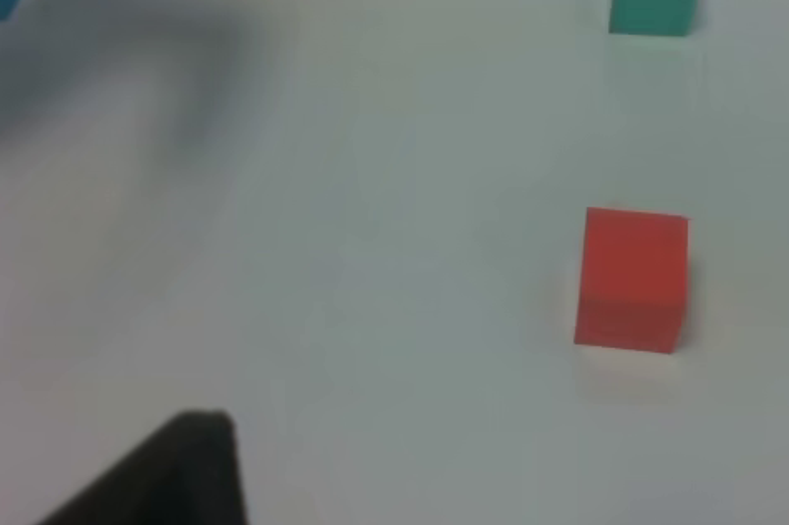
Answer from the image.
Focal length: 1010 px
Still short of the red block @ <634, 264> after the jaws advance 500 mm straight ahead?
nope
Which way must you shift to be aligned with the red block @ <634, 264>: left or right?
Right, no doubt.
